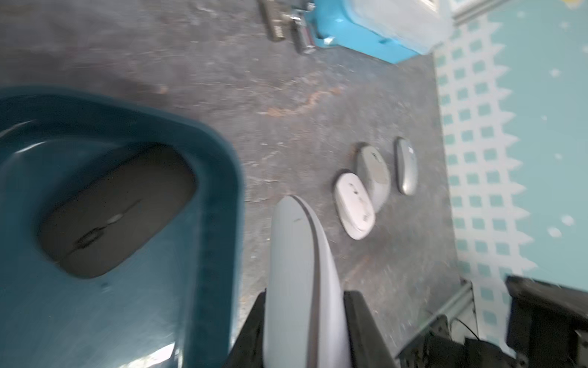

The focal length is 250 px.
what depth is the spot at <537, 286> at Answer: 0.240 m
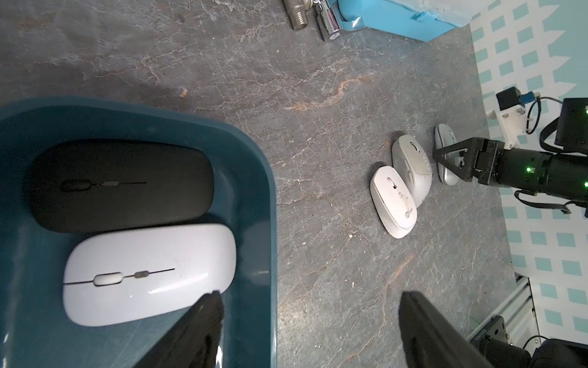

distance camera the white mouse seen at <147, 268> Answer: 0.184 m
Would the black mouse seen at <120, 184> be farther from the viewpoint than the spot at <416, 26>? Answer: no
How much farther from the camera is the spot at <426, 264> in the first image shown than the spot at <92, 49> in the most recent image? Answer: 0.352 m
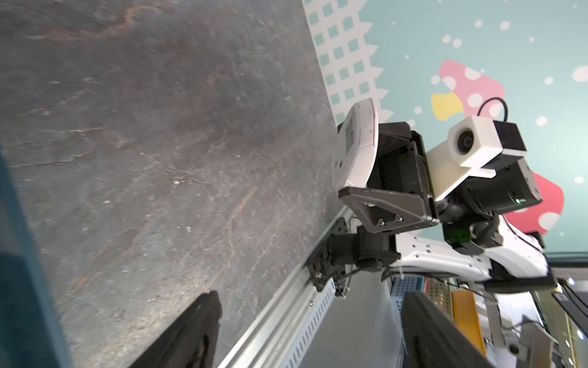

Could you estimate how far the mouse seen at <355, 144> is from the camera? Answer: 0.204 m
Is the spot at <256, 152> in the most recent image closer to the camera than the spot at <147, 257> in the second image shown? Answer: no
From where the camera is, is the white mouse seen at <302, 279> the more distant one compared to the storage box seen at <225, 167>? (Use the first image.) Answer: no
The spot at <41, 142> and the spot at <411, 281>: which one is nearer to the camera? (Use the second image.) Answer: the spot at <41, 142>
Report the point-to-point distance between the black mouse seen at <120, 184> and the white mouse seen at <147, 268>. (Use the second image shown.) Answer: 0.058 m
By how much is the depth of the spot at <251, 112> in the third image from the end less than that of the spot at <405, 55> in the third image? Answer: 0.335 m
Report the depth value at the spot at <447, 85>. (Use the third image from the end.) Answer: 0.738 m
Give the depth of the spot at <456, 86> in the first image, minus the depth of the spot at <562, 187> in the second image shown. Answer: 0.416 m
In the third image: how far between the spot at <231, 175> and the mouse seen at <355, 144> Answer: 0.228 m
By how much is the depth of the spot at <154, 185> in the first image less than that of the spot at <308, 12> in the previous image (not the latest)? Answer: 0.097 m
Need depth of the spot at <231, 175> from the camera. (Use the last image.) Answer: 0.379 m
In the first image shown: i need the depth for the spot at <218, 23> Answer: 0.288 m
